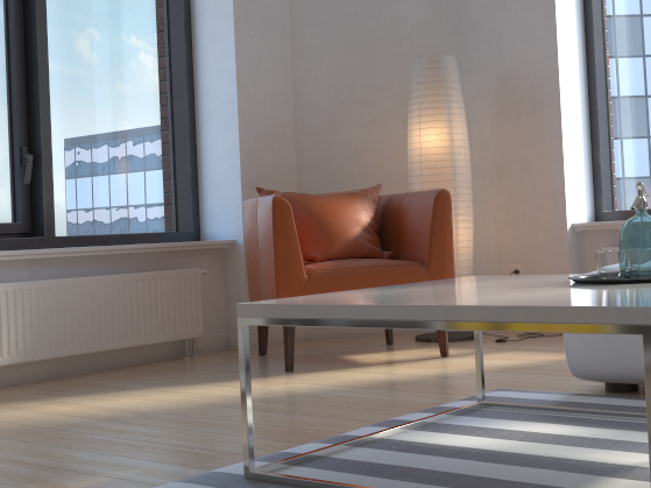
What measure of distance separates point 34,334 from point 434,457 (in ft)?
8.37

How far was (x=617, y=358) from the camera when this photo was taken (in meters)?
3.49

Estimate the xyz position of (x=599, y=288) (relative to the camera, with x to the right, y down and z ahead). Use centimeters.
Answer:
(66, 11, 247)

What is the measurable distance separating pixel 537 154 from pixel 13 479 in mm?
3713

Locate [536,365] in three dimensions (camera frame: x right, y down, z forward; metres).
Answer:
(0.91, 0.52, 4.43)

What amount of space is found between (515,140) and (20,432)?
3.34 metres

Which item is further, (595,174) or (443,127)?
(595,174)

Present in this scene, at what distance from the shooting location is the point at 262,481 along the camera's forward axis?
2.55 meters

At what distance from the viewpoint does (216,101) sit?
5742 millimetres

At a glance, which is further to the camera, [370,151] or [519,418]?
[370,151]

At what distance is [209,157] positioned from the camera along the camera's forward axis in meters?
5.80

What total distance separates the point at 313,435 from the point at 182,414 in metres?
0.70

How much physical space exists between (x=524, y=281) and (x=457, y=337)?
264cm

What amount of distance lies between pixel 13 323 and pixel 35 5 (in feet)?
5.21

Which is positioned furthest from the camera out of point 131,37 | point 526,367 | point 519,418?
point 131,37

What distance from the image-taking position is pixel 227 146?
18.7ft

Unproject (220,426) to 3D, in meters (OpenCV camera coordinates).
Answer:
(-0.34, 0.59, 3.40)

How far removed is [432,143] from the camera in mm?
5506

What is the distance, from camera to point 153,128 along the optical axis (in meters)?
5.78

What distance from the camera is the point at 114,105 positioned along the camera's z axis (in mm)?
5592

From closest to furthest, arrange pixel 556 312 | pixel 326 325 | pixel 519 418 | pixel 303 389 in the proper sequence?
pixel 556 312
pixel 326 325
pixel 519 418
pixel 303 389

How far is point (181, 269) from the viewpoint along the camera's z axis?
5.39 m

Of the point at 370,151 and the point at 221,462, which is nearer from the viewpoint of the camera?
the point at 221,462
